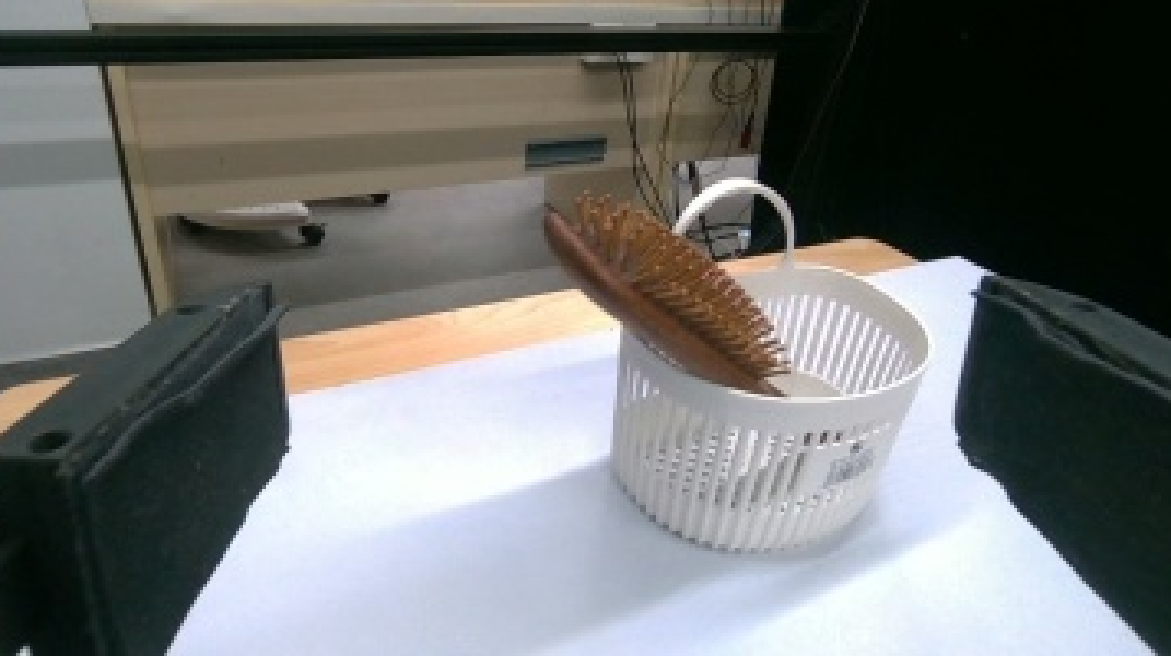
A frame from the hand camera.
[request] Find the distance between the basket at (749, 467) and the brown wooden bristle hairbrush at (647, 277). A rough figure will do.
[reply] 0.11 m
[request] From the camera, how far is the basket at (749, 467)? A rough figure will do.
[reply] 0.32 m
[request] How long is the brown wooden bristle hairbrush at (647, 277) please? A rough figure will do.
[reply] 0.11 m
[request] What's the depth of the brown wooden bristle hairbrush at (647, 277) in this frame? A rough figure will do.
[reply] 0.28 m
